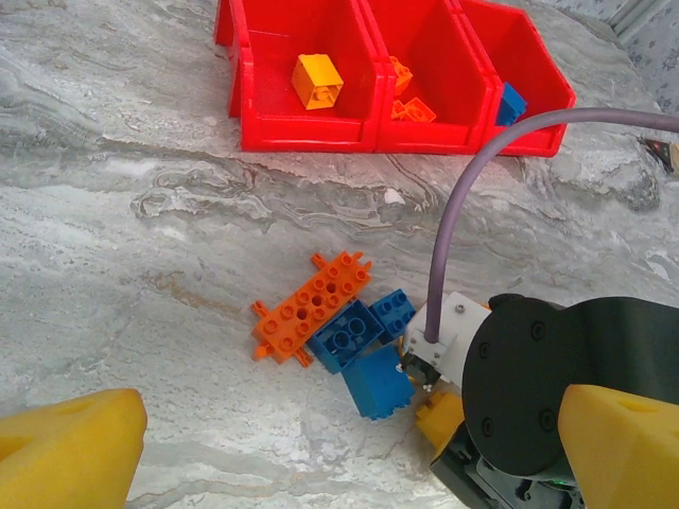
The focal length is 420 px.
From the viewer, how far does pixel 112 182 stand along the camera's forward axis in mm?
308

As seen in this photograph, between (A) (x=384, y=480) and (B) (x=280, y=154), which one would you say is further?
(B) (x=280, y=154)

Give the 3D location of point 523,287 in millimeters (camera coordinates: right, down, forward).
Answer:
(178, 32, 412)

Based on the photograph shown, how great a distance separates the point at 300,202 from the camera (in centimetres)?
36.0

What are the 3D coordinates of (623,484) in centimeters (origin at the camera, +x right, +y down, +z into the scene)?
(4.9, 4.1, 7.3)

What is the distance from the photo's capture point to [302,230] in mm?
349

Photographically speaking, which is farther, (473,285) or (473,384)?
(473,285)

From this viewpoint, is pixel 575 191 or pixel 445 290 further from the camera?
pixel 575 191

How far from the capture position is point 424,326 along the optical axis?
9.25 inches

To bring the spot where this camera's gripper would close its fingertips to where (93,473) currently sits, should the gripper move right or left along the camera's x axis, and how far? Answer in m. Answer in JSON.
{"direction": "left", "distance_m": 0.048}

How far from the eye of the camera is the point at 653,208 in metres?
0.56

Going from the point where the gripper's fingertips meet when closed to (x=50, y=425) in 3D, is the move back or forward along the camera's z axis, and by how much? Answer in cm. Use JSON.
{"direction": "back", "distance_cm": 2.1}

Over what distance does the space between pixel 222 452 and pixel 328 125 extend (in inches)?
10.16

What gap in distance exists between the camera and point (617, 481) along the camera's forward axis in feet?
0.24

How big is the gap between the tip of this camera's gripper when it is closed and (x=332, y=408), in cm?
21.6

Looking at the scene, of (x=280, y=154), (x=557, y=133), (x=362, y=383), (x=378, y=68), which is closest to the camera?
(x=362, y=383)

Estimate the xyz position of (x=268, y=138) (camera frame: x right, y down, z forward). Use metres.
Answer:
(-0.061, -0.094, 0.334)

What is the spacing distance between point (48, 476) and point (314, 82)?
1.213ft

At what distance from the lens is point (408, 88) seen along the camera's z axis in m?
0.47

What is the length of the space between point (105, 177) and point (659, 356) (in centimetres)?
33.9

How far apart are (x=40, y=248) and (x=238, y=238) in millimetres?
129

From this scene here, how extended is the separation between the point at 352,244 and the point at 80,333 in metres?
0.21

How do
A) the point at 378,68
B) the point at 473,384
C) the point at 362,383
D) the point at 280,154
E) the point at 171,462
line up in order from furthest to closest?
the point at 280,154
the point at 378,68
the point at 362,383
the point at 171,462
the point at 473,384

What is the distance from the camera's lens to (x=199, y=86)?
37.4 centimetres

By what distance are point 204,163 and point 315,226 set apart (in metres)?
0.10

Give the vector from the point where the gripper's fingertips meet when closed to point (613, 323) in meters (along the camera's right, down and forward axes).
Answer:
(0.072, -0.016, 0.019)

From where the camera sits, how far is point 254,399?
279 millimetres
